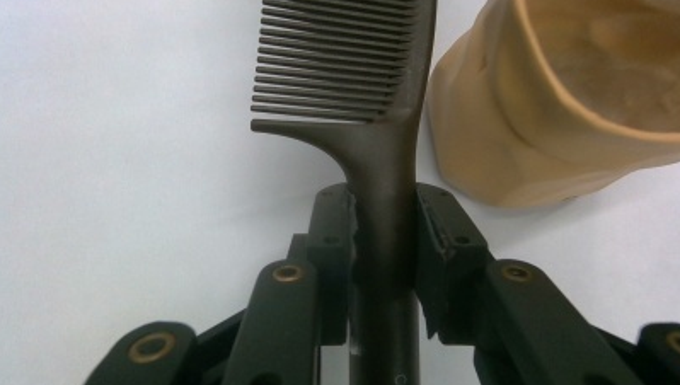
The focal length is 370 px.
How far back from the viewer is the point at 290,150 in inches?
5.96

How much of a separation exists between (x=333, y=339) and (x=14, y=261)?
124mm

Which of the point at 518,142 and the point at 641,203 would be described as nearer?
the point at 518,142

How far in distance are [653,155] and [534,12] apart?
0.07 metres

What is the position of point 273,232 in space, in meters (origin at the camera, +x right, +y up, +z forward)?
(-0.026, -0.016, 0.144)

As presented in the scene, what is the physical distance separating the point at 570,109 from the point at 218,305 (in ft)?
0.41

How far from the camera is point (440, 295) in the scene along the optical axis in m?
0.07

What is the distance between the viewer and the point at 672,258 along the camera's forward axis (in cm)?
16.3

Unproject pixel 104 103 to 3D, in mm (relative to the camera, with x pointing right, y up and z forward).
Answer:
(-93, 35, 146)

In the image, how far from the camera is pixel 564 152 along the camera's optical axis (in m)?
0.10

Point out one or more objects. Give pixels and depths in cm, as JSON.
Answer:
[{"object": "dark brown comb", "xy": [358, 82], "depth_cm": 8.3}]

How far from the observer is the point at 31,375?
0.12m

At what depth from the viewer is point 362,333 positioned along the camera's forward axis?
0.08 m

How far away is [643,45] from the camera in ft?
0.41

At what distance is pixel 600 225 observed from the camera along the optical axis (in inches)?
6.37

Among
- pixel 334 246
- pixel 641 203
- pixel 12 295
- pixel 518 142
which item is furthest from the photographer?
pixel 641 203

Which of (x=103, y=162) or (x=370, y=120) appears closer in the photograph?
(x=370, y=120)

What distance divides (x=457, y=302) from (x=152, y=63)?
0.15 meters
